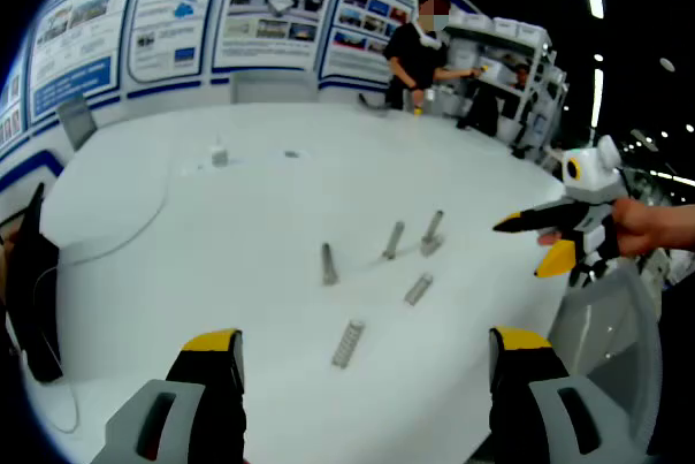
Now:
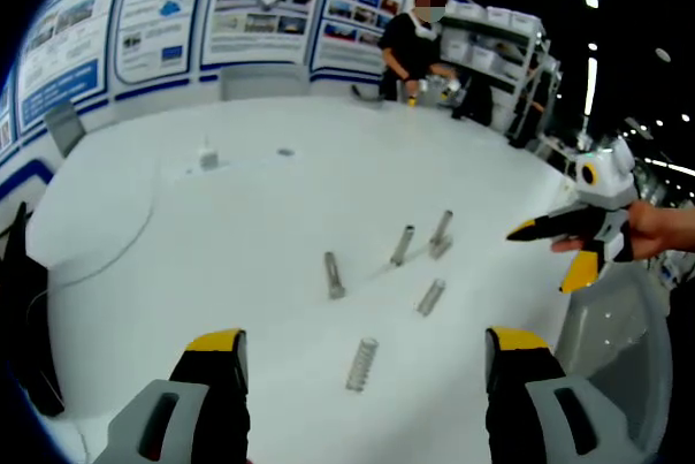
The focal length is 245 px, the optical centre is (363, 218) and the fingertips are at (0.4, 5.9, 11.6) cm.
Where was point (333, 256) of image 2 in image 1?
[329, 247]
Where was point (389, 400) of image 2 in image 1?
[374, 383]
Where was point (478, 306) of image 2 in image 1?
[466, 301]
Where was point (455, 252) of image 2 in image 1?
[445, 250]
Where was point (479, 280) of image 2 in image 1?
[467, 276]
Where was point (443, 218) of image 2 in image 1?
[434, 217]
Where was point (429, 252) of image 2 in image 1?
[420, 249]
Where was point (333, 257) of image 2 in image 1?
[329, 248]
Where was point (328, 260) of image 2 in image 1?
[324, 252]
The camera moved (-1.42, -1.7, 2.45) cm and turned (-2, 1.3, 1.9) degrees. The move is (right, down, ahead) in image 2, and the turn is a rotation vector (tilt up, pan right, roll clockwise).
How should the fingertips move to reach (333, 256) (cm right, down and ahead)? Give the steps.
Same point in image 1: (329, 247)
Lens distortion: small
With the camera's turn undone = (329, 247) rotated by (2, -1.3, -1.9) degrees = (324, 240)
Shift in y = 240 − 256 = -16 px
Pixels from centre = 240 − 218 = 22 px
Depth = (focal length × move down − pixels from centre × move ahead) ÷ shift = (245 × (-1.7) − 22 × 2.45) ÷ (-16) = (-416.5 − 53.9) ÷ (-16) = -470.4 ÷ (-16) = 29.4 cm
Right of the camera = (x − centre x) × depth ÷ focal length = (333 − 363) × 29.4 ÷ 245 = -3.6 cm
Down from the camera = (y − centre y) × depth ÷ focal length = (256 − 218) × 29.4 ÷ 245 = 4.6 cm
Offset = (right, down, depth) − fingertips = (-3.6, 4.6, 29.4) − (0.4, 5.9, 11.6) = (-4.0, -1.3, 17.8) cm
Would the fingertips close on that exact spot? no
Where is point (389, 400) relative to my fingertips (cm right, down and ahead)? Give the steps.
Same point in image 1: (374, 383)
Lens distortion: too large to triangulate
Depth ≈ 16.8 cm
Right of the camera ≈ 2.3 cm
Down from the camera ≈ 15.7 cm
Offset = (right, down, depth) − fingertips = (2.3, 15.7, 16.8) − (0.4, 5.9, 11.6) = (1.9, 9.8, 5.2) cm
Would the fingertips close on that exact spot? no
